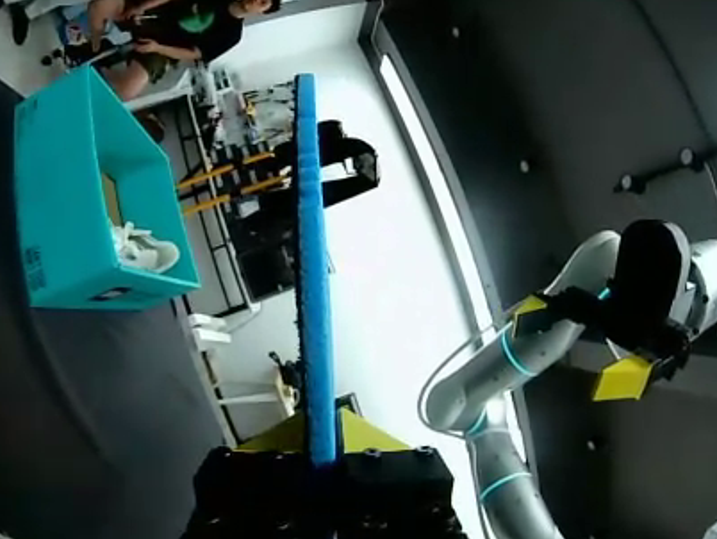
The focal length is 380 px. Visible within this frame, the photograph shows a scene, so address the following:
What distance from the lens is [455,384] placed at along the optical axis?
2.129 feet

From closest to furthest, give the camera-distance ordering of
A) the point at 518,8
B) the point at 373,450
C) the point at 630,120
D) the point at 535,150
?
1. the point at 373,450
2. the point at 630,120
3. the point at 518,8
4. the point at 535,150

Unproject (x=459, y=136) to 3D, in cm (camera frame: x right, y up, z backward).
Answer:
(93.9, 121.0, -322.7)

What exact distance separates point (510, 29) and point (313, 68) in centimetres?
198.7

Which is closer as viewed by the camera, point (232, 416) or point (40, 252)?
point (40, 252)

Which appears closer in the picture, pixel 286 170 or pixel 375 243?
pixel 286 170

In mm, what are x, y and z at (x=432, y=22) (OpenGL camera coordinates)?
(806, 2501, -3195)

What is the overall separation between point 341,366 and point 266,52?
3056 mm

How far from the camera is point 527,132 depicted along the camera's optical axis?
2829 millimetres

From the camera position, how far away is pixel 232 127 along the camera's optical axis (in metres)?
3.148

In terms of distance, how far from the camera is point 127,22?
151.7 cm

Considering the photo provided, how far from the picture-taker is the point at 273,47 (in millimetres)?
3143

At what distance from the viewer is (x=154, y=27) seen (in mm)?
1581

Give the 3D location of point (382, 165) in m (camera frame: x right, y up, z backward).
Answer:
(0.233, 0.972, -3.429)

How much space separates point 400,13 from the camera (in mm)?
3145

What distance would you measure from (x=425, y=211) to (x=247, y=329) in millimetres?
1930

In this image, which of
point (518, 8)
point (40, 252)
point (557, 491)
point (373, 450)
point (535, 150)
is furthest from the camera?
point (557, 491)

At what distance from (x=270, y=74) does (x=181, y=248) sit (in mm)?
3311

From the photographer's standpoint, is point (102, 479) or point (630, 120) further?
point (630, 120)

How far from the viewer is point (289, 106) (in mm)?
3353

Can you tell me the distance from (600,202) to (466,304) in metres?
1.573

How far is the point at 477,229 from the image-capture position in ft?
10.175

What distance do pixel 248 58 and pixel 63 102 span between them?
11.199 ft
